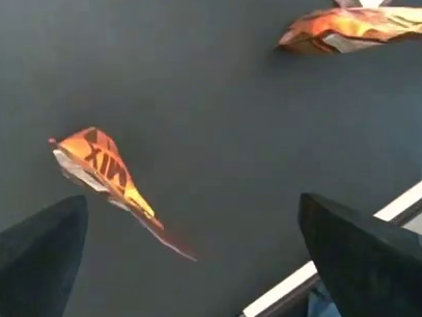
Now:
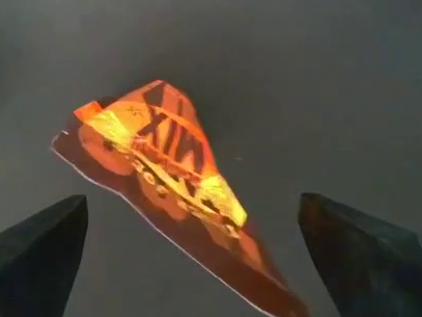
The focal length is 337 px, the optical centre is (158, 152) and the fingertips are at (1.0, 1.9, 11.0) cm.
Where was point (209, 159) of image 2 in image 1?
[129, 178]
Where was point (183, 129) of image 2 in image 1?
[111, 159]
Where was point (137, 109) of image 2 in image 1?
[82, 144]
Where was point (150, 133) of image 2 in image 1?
[92, 160]
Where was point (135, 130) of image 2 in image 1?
[82, 157]
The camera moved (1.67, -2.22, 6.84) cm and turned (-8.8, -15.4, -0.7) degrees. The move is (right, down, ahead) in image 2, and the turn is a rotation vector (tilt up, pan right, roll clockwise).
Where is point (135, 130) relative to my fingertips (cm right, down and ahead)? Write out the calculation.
Match in image 1: (82, 157)
Lens distortion: small
With the camera's turn undone = (82, 157) rotated by (8.8, 15.4, 0.7) degrees = (174, 105)
Shift in x = 174 - 135 = 39 px
Pixels from centre = 174 - 158 = 16 px
Depth = (focal length · move right - pixels from centre · move ahead) / shift = (337 · 1.67 - 16 · 6.84) / 39 = (562.79 - 109.44) / 39 = 453.35 / 39 = 11.6 cm
Right of the camera = (x - centre x) · depth / focal length = (135 - 158) · 11.6 / 337 = -0.8 cm
Down from the camera = (y - centre y) · depth / focal length = (130 - 152) · 11.6 / 337 = -0.8 cm
From the fingertips = (right, down, depth) - fingertips = (-0.8, -0.8, 11.6) - (1.0, 1.9, 11.0) = (-1.8, -2.7, 0.6) cm
Between the fingers? no
